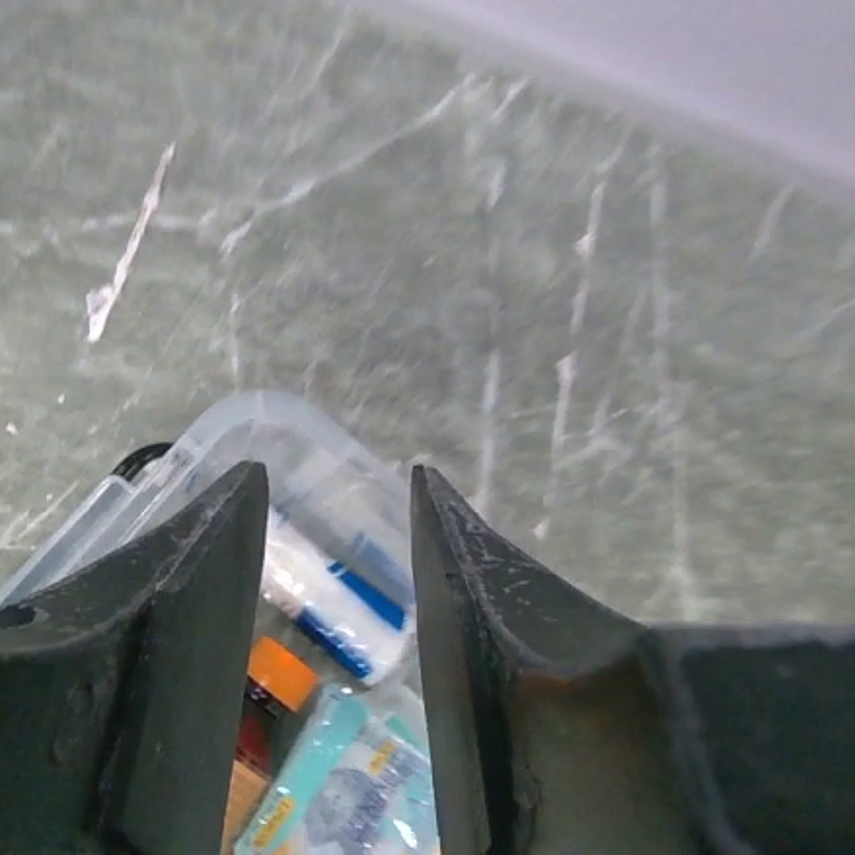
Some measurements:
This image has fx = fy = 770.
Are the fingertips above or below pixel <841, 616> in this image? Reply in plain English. The fingertips appear above pixel <841, 616> in the image.
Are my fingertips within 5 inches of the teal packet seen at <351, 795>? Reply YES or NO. NO
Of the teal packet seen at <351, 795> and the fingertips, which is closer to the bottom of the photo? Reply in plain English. The teal packet seen at <351, 795> is nearer the bottom of the photo than the fingertips.
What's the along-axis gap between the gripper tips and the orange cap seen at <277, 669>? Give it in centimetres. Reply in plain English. Counting only the direction the gripper points, the orange cap seen at <277, 669> is ahead of the jaw tips by 2.4 centimetres.
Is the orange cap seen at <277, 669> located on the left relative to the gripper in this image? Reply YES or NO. YES
